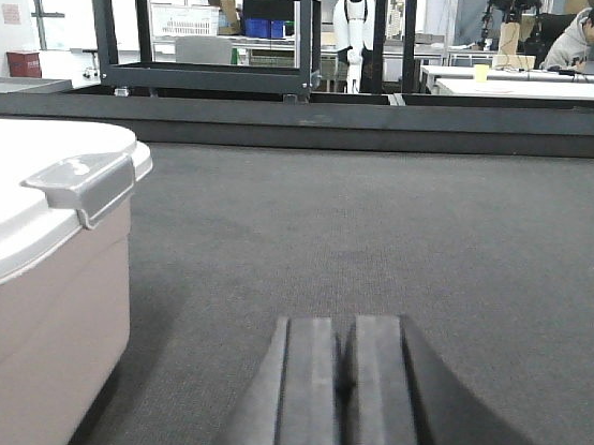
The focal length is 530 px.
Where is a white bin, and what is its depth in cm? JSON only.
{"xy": [68, 175], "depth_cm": 26.6}
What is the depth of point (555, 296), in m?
0.484
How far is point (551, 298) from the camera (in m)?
0.479
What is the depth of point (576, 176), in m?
0.853
